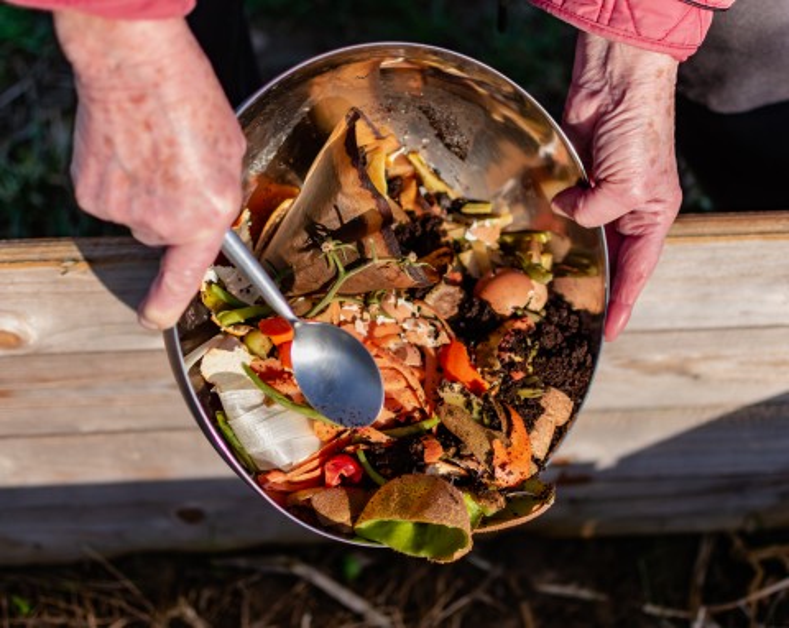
- What's the minimum gripper opening that fits around the silver spoon (cm)? Answer in JSON.
- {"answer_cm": 3.4}
- In the real world, how wide is the brown wrinkled peel seen at 342,217 (cm)? Answer in JSON.
- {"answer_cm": 7.5}
- How wide should I open the fingers to get around the stainless steel bowl seen at 426,122 (cm)? Answer in JSON.
- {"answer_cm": 22.7}
